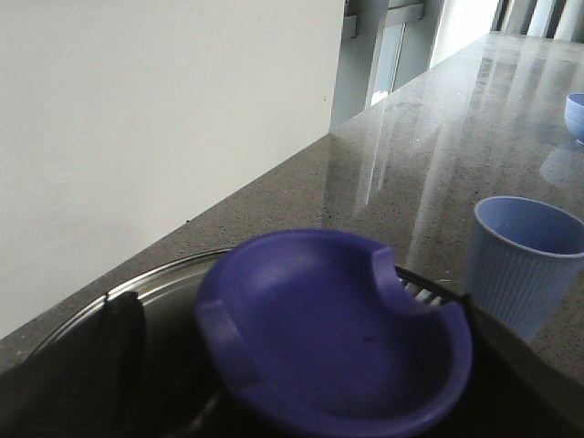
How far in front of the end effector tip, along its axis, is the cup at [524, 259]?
The cup at [524, 259] is 18.2 cm ahead.

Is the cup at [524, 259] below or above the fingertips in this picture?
In the picture, the cup at [524, 259] is above the fingertips.

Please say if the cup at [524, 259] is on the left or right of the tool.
Right, as far as I can tell.

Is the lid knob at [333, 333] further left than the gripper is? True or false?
false

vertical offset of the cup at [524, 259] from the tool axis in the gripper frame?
Shift 7.7 cm down.

